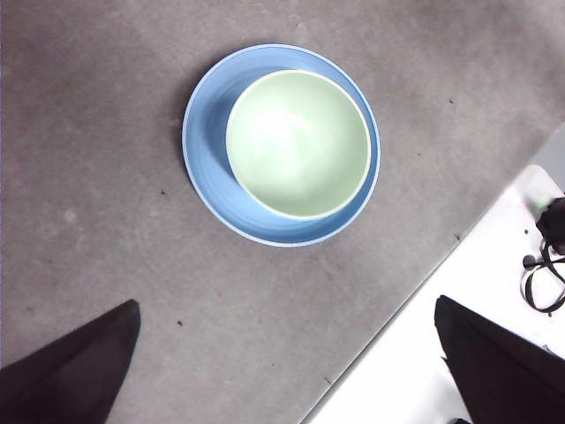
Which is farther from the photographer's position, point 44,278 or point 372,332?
point 372,332

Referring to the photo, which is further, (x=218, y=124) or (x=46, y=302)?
(x=218, y=124)

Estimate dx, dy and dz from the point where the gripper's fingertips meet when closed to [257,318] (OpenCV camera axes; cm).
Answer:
(-3.2, 7.4, 27.0)

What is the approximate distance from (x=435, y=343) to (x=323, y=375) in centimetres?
13.5

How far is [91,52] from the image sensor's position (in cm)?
37.3

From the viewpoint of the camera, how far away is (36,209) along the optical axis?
1.141 feet

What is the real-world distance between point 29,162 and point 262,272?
23.0 centimetres

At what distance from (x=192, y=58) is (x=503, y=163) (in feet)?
1.268

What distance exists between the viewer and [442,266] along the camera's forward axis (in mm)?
459

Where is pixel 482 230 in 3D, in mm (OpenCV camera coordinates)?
(229, 22, 478)

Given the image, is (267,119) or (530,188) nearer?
(267,119)

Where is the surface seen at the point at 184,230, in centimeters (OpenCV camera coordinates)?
(-9.9, 1.8, 38.1)

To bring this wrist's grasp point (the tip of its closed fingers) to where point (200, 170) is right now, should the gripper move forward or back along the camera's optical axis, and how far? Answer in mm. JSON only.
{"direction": "forward", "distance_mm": 255}

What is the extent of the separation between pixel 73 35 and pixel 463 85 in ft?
1.409

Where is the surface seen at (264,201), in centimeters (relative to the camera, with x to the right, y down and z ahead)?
(-2.2, -0.9, 35.7)

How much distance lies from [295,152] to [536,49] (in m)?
0.373

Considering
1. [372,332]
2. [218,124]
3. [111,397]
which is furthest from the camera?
[372,332]

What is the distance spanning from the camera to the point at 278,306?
0.401 m

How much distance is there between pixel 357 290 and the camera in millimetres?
428

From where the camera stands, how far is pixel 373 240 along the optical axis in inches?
17.31

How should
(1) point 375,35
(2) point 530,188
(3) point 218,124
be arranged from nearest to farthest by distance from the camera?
(3) point 218,124 < (1) point 375,35 < (2) point 530,188

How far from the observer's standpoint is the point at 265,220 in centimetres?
39.7

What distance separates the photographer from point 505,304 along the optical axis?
0.475 meters

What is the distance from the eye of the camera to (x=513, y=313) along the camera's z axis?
18.78 inches

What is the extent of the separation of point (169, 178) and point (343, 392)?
276 mm

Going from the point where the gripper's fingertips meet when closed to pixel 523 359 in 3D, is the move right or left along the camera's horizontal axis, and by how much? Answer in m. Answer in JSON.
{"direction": "right", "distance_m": 0.047}

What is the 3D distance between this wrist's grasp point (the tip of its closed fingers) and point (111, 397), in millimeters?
54
